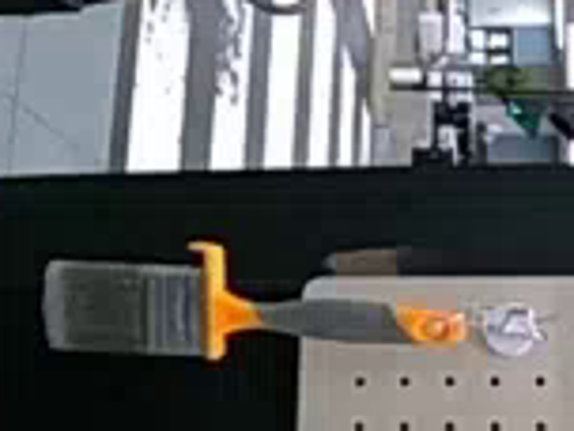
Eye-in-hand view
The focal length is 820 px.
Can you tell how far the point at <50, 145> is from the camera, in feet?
6.1 ft
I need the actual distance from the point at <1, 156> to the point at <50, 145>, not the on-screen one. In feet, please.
0.6 ft
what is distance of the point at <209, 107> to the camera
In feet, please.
9.1 ft
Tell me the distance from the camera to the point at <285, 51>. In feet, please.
11.6 ft
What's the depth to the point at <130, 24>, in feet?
7.4 ft
